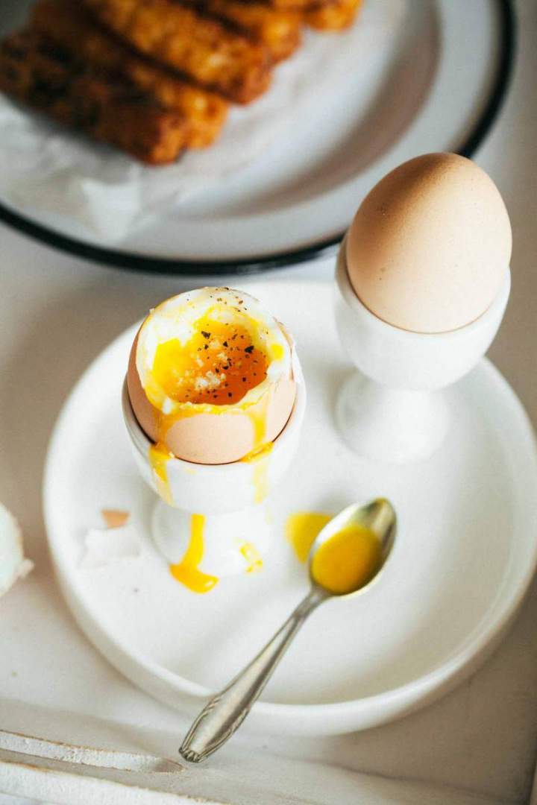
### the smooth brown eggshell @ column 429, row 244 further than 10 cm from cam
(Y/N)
Y

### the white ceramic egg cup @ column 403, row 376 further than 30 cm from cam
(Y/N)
Y

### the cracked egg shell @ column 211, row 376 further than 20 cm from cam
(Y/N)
Y

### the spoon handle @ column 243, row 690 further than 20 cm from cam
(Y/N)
Y

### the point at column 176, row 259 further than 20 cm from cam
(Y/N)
Y

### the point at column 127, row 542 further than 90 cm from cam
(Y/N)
N

